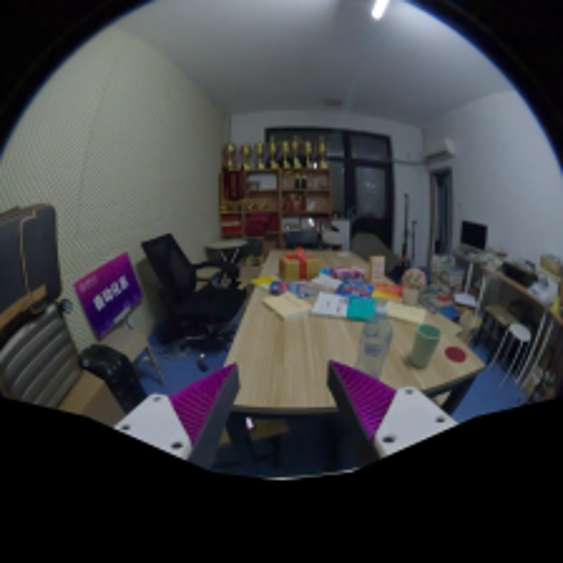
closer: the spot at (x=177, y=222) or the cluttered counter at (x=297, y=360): the cluttered counter at (x=297, y=360)
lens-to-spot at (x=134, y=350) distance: 105 centimeters
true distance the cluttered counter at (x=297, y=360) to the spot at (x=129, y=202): 170 centimeters
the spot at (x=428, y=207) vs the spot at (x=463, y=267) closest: the spot at (x=463, y=267)
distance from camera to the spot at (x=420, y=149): 316 centimeters
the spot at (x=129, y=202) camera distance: 135 centimeters
